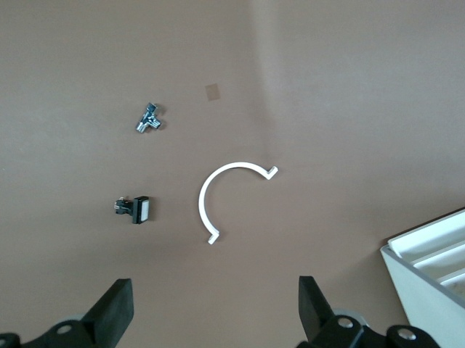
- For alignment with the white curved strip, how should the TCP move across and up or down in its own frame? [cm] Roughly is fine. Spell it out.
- eight centimetres to the right; three centimetres up
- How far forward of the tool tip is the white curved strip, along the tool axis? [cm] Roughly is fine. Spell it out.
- thirty-nine centimetres
